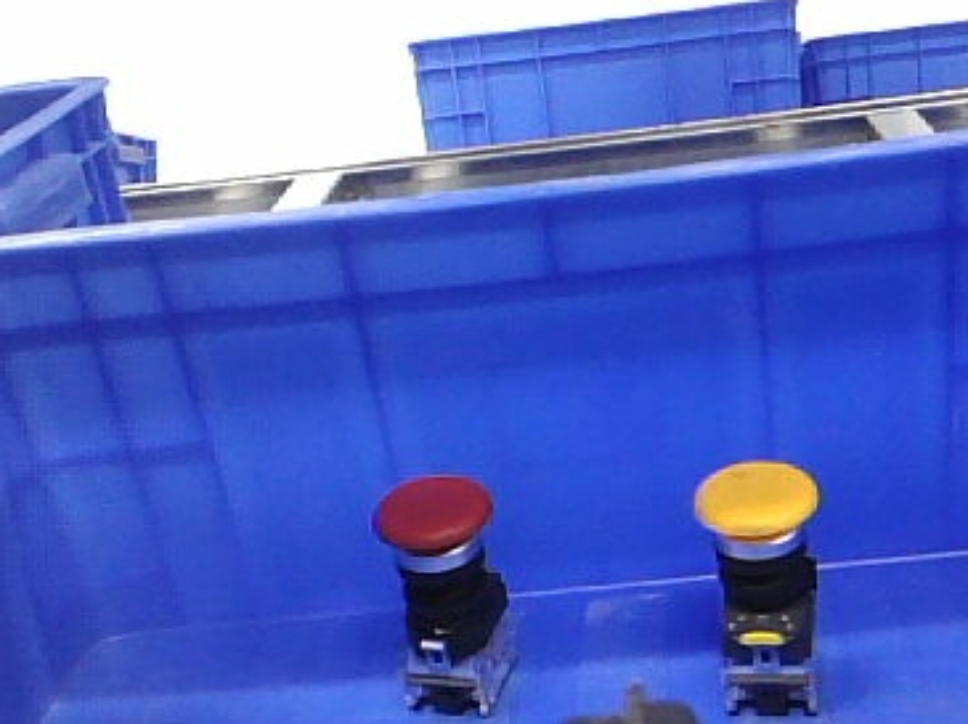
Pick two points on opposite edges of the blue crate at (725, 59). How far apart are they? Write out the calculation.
True size ≈ 42.9 cm
Opposite edges: (420, 97), (799, 52)
Size in pixels = √((799 − 420)² + (97 − 52)²) = 382 px
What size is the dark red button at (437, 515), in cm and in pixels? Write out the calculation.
True size ≈ 3.8 cm
Opposite edges: (375, 515), (491, 515)
Size in pixels = 491 − 375 = 116 px
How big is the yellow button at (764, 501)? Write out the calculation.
True size ≈ 3.7 cm
Opposite edges: (696, 501), (818, 501)
Size in pixels = 818 − 696 = 122 px
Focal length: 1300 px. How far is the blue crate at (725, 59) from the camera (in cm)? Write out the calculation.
Depth = focal length × true size / size in pixels = 1300 × 42.9 / 382 = 146.0 cm
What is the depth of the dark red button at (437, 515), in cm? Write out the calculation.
Depth = focal length × true size / size in pixels = 1300 × 3.8 / 116 = 42.6 cm
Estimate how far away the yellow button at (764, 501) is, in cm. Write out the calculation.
Depth = focal length × true size / size in pixels = 1300 × 3.7 / 122 = 39.4 cm
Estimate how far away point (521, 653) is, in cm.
47.9
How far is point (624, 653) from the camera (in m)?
0.470
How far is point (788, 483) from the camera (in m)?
0.407
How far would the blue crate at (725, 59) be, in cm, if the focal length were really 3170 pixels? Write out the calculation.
Depth = focal length × true size / size in pixels = 3170 × 42.9 / 382 = 356.0 cm
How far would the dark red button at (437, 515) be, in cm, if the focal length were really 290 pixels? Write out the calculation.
Depth = focal length × true size / size in pixels = 290 × 3.8 / 116 = 9.5 cm
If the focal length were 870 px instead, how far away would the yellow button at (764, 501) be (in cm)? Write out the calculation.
Depth = focal length × true size / size in pixels = 870 × 3.7 / 122 = 26.4 cm
